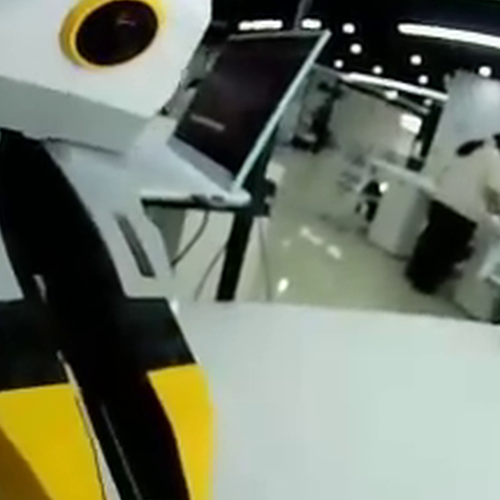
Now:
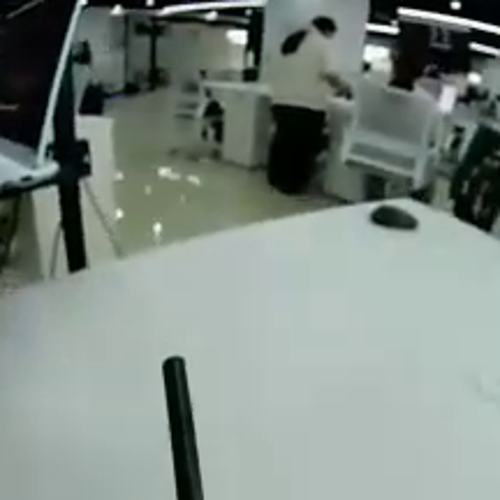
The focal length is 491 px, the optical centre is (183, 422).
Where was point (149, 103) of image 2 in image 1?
[313, 162]
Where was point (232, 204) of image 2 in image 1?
[364, 285]
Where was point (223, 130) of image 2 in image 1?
[376, 211]
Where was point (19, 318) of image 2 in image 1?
hidden
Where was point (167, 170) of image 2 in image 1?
[309, 231]
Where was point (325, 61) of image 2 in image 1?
[491, 175]
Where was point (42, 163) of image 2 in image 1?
[237, 189]
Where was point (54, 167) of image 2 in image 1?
[246, 197]
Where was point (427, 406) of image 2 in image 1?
out of view
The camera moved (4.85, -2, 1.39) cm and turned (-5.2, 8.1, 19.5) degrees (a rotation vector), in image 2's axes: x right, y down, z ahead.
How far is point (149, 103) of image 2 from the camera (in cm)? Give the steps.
In image 1: (313, 162)
Lens distortion: too large to triangulate
Estimated depth: about 460.1 cm
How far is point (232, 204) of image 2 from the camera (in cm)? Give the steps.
In image 1: (364, 285)
Lens distortion: too large to triangulate
Estimated depth: about 310.7 cm
